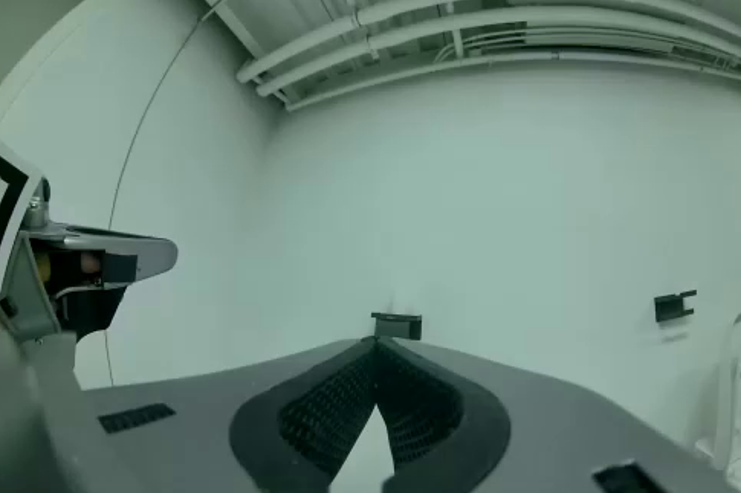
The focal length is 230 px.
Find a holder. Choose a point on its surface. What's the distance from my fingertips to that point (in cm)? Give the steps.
Where the fingertips would meet: pixel (367, 338), depth: about 10.7 cm
Holder: pixel (398, 325), depth: about 80.2 cm
Forward = object depth - fingertip depth = 80.2 - 10.7 = 69.5 cm
Right of the fingertips: about 6.4 cm
Down from the fingertips: about 29.7 cm
Straight-line distance = sqrt(forward^2 + right^2 + down^2) = sqrt(69.5^2 + 6.4^2 + 29.7^2) = 75.9 cm
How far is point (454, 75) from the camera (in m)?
1.20
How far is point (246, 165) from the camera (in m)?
1.39
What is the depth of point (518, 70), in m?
1.07
